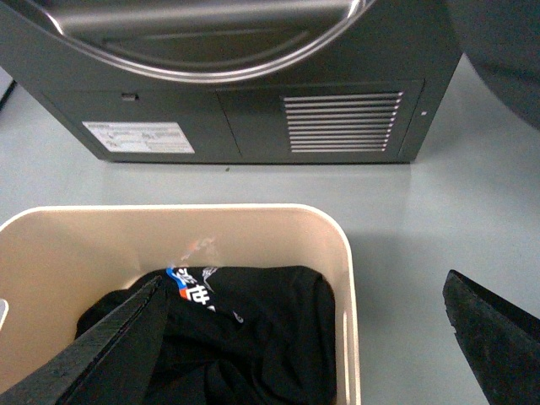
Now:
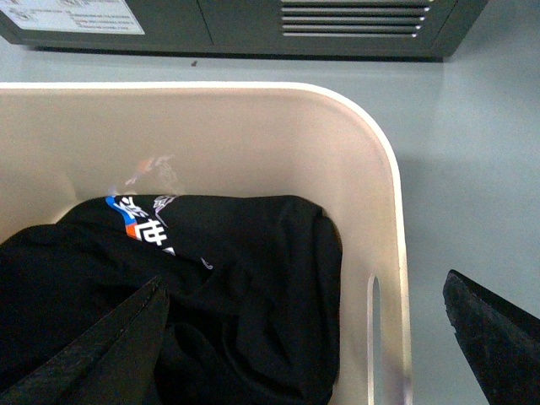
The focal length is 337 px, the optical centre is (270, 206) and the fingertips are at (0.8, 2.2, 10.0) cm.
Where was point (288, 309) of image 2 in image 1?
[299, 347]
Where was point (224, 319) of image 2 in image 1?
[252, 359]
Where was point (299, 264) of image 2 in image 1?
[305, 314]
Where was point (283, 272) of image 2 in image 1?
[295, 321]
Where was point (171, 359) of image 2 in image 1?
[215, 386]
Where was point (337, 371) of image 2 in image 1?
[335, 391]
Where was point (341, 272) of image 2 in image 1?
[335, 317]
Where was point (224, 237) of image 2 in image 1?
[252, 297]
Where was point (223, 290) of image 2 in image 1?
[251, 337]
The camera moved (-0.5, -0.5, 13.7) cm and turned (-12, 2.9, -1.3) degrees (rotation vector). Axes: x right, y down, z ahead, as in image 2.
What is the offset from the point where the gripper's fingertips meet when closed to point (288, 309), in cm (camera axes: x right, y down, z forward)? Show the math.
Same point in image 1: (299, 347)
Lens distortion: small
With the camera's turn undone = (299, 347) rotated by (12, -2.9, 1.3) degrees = (278, 270)
Disparity in y = 270 - 309 = -39 px
Pixels from centre = 270 - 206 = 64 px
Depth = (focal length × move down - pixels from centre × move ahead) / disparity = (337 × (-0.5) - 64 × 13.7) / (-39) = (-168.5 - 876.8) / (-39) = -1045.3 / (-39) = 26.8 cm
Right of the camera = (x - centre x) × depth / focal length = (288 - 270) × 26.8 / 337 = 1.4 cm
Down from the camera = (y - centre y) × depth / focal length = (309 - 206) × 26.8 / 337 = 8.2 cm
From the fingertips = (right, down, depth) - fingertips = (1.4, 8.2, 26.8) - (0.8, 2.2, 10.0) = (0.6, 6.0, 16.8) cm
Between the fingers? no
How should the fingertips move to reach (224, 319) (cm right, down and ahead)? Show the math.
Same point in image 1: (252, 359)
Lens distortion: small
With the camera's turn undone = (252, 359) rotated by (12, -2.9, 1.3) degrees = (234, 280)
Disparity in y = 280 - 319 = -39 px
Pixels from centre = 280 - 206 = 74 px
Depth = (focal length × move down - pixels from centre × move ahead) / disparity = (337 × (-0.5) - 74 × 13.7) / (-39) = (-168.5 - 1013.8) / (-39) = -1182.3 / (-39) = 30.3 cm
Right of the camera = (x - centre x) × depth / focal length = (224 - 270) × 30.3 / 337 = -4.1 cm
Down from the camera = (y - centre y) × depth / focal length = (319 - 206) × 30.3 / 337 = 10.2 cm
From the fingertips = (right, down, depth) - fingertips = (-4.1, 10.2, 30.3) - (0.8, 2.2, 10.0) = (-4.9, 8.0, 20.3) cm
Between the fingers? no
